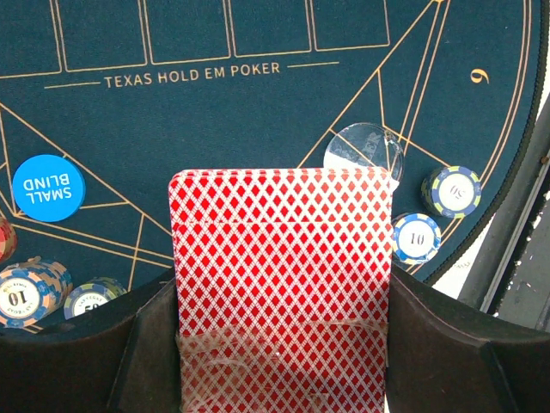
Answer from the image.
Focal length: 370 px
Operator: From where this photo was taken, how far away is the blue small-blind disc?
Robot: 10.7 in.
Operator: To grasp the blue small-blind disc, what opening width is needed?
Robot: 2.1 in.
